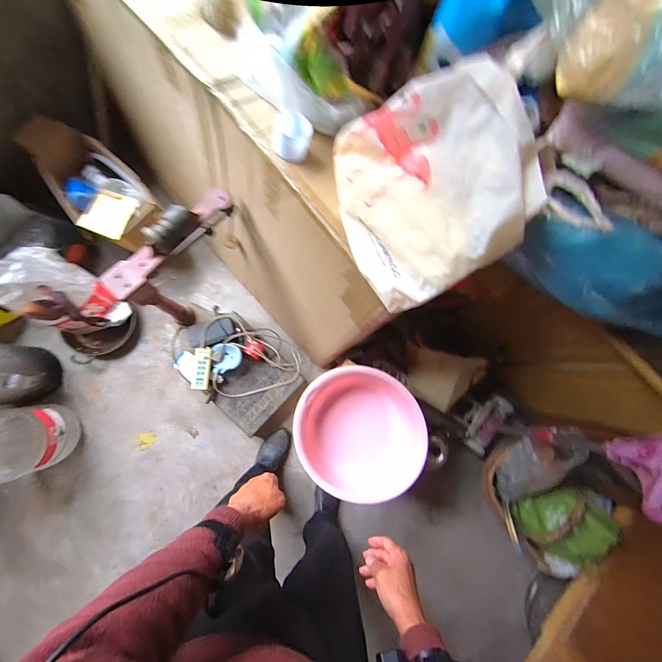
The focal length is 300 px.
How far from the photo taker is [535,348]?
0.957 meters

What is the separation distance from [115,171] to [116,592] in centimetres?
124.9

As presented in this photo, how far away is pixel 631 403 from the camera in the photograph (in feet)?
2.608

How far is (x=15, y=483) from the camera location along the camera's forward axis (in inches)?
43.20

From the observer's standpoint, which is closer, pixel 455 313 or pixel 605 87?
pixel 605 87

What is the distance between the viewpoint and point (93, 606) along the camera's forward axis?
0.265 metres

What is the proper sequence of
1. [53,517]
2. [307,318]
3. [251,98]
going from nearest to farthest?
[251,98] < [307,318] < [53,517]

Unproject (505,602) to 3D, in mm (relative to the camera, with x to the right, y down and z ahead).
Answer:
(689, 1068, 1195)

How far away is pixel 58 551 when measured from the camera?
1105mm

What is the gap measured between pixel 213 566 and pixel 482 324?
40.91 inches

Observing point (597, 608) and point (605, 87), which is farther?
point (597, 608)

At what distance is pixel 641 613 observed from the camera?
0.925 m

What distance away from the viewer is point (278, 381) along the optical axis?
1172 millimetres

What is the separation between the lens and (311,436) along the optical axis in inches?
37.36

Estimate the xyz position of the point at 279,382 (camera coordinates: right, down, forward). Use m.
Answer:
(-0.199, 0.200, 1.173)

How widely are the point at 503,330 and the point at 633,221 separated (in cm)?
58.3

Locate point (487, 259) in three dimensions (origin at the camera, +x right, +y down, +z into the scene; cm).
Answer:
(25.7, -11.7, 49.8)

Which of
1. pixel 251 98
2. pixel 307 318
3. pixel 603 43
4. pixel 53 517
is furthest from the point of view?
pixel 53 517

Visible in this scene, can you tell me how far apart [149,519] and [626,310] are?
5.089ft

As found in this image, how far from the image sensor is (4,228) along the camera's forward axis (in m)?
1.077

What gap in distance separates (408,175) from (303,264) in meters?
0.374

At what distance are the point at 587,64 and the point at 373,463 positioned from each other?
94.3 cm
